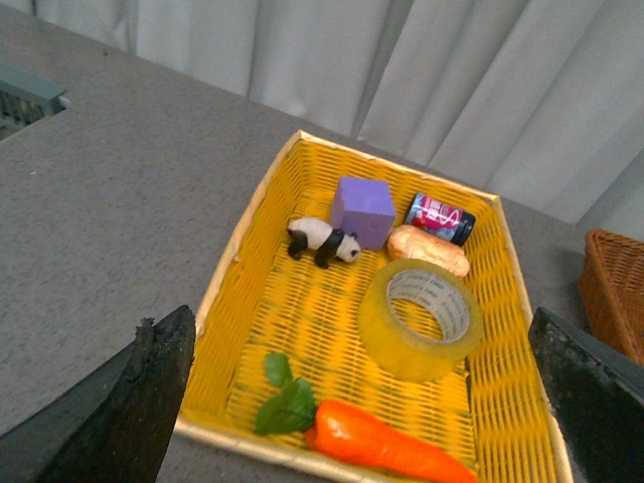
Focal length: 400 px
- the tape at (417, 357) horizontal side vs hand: right
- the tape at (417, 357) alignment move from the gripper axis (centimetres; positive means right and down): 7, 18
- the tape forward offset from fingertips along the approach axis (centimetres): 17
